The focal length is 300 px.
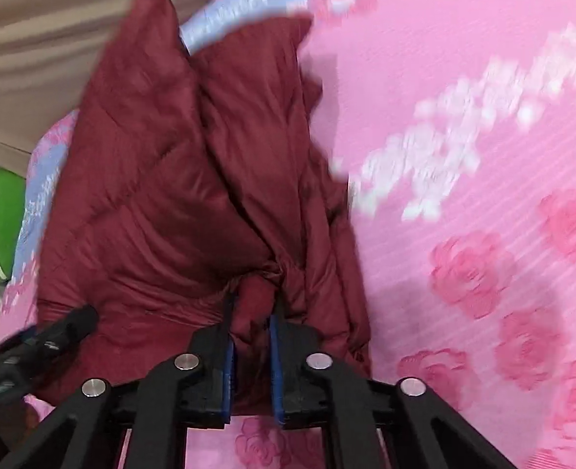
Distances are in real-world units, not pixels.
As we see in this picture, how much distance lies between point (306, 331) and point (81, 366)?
0.135 meters

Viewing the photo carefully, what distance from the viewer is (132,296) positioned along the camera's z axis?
0.469 ft

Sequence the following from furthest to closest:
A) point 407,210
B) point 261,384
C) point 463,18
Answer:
point 463,18
point 407,210
point 261,384

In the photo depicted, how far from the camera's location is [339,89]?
0.203m

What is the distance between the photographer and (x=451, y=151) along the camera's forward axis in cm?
13.5

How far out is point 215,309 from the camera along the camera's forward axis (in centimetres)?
13.9

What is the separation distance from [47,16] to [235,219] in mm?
643

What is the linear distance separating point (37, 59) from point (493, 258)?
78.6 centimetres

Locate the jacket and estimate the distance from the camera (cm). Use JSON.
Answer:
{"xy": [177, 194], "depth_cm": 12.9}

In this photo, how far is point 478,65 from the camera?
0.144m

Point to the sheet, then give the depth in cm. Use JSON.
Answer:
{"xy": [499, 145], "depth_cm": 11.9}

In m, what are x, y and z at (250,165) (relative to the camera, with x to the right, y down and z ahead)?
(-0.017, -0.031, 0.132)

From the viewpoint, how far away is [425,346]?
10.0cm

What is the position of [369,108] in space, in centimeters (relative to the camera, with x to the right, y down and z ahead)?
(5.6, -8.2, 18.0)

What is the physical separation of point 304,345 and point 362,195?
91 mm

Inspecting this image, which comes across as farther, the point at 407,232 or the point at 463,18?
the point at 463,18

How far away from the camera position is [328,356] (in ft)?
0.264

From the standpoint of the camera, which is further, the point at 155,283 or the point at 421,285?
the point at 155,283

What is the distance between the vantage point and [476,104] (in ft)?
0.448
